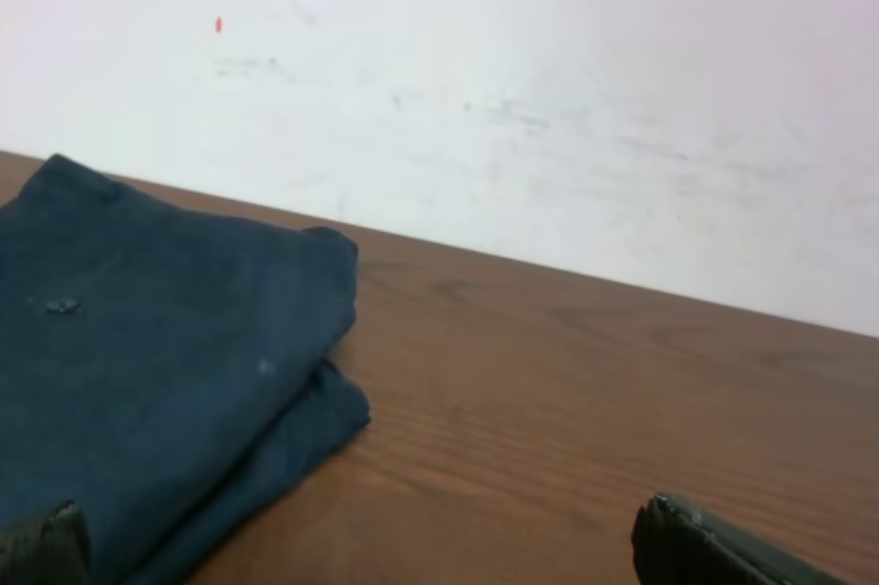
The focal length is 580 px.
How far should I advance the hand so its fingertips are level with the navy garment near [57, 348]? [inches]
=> 6.2 in
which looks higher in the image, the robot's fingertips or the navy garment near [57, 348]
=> the navy garment near [57, 348]
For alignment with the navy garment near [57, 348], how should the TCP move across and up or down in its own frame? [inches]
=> left: 5.5 in and down: 2.1 in
